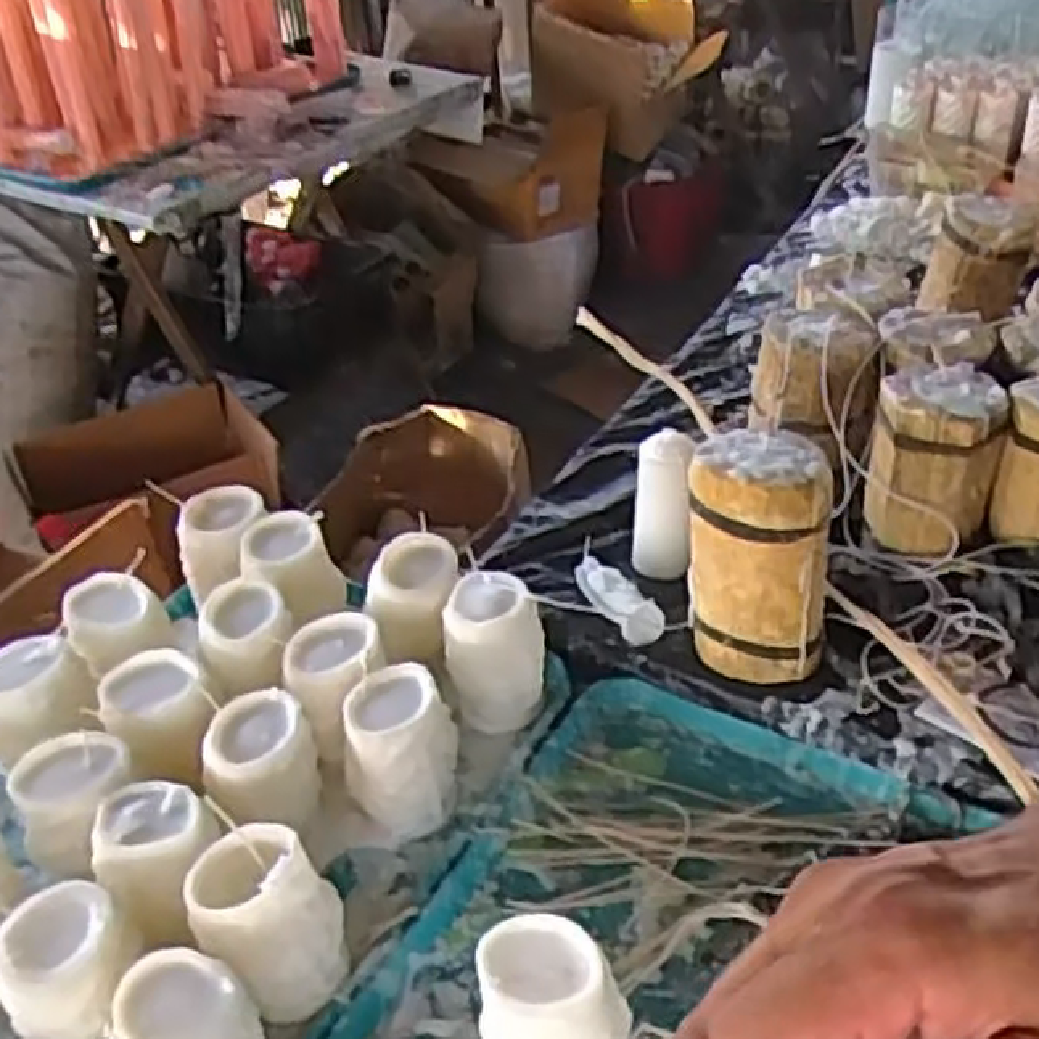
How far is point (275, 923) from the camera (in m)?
0.633
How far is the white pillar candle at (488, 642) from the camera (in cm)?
84.2
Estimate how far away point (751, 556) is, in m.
0.769
